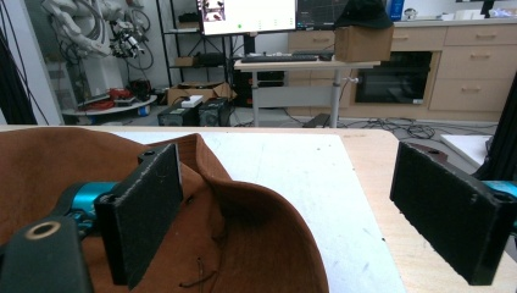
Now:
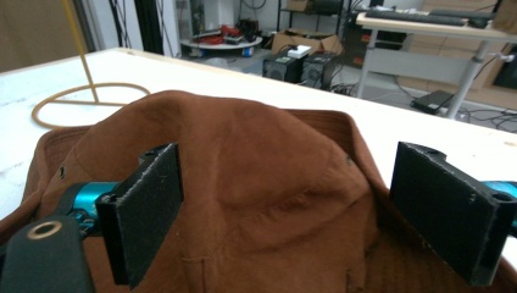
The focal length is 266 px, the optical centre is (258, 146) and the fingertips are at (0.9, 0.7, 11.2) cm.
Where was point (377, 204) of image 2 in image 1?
[217, 196]
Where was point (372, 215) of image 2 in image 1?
[214, 206]
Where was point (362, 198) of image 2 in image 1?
[198, 192]
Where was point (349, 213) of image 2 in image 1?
[188, 207]
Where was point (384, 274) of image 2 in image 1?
[236, 253]
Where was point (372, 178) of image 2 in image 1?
[207, 175]
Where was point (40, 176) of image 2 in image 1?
out of view
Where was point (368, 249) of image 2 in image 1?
[218, 236]
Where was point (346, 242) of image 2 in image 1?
[193, 234]
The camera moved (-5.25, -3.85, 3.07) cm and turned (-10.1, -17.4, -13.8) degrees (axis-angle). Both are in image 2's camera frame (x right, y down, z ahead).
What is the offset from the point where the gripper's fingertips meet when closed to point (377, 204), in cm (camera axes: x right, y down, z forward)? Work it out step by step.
In image 1: (217, 196)
Lens distortion: small
With the camera's turn undone = (217, 196) rotated by (10.1, 17.4, 13.8) degrees = (293, 147)
Shift in x = 293 - 377 = -84 px
Pixels from centre = 293 - 258 = 35 px
Depth = (focal length · move right - pixels from centre · move ahead) / shift = (266 · (-5.25) - 35 · 3.07) / (-84) = (-1396.5 - 107.45) / (-84) = -1503.95 / (-84) = 17.9 cm
Right of the camera = (x - centre x) · depth / focal length = (377 - 258) · 17.9 / 266 = 8.0 cm
Down from the camera = (y - centre y) · depth / focal length = (204 - 146) · 17.9 / 266 = 3.9 cm
Offset = (right, down, depth) - fingertips = (8.0, 3.9, 17.9) - (0.9, 0.7, 11.2) = (7.1, 3.2, 6.7) cm
If I closed now, would that point be between the fingertips? no
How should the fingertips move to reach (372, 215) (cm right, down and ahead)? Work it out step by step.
In image 1: (214, 206)
Lens distortion: small
With the camera's turn undone = (214, 206) rotated by (10.1, 17.4, 13.8) degrees = (288, 156)
Shift in x = 288 - 372 = -84 px
Pixels from centre = 288 - 258 = 30 px
Depth = (focal length · move right - pixels from centre · move ahead) / shift = (266 · (-5.25) - 30 · 3.07) / (-84) = (-1396.5 - 92.1) / (-84) = -1488.6 / (-84) = 17.7 cm
Right of the camera = (x - centre x) · depth / focal length = (372 - 258) · 17.7 / 266 = 7.6 cm
Down from the camera = (y - centre y) · depth / focal length = (215 - 146) · 17.7 / 266 = 4.6 cm
Offset = (right, down, depth) - fingertips = (7.6, 4.6, 17.7) - (0.9, 0.7, 11.2) = (6.7, 3.9, 6.5) cm
If I closed now, would that point be between the fingertips? no
